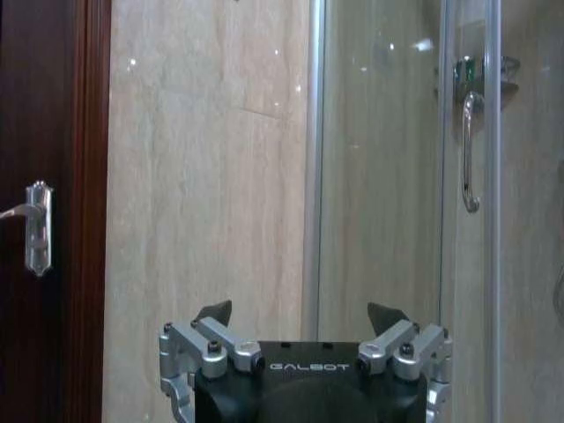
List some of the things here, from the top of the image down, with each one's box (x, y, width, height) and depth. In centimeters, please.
- dark brown wooden door: [0, 0, 110, 422], 61.1 cm
- glass shower door: [319, 0, 125, 340], 65.6 cm
- glass shower door: [441, 0, 54, 423], 51.3 cm
- metal shower shelf: [454, 56, 67, 47], 52.2 cm
- green bottle: [465, 58, 11, 24], 52.3 cm

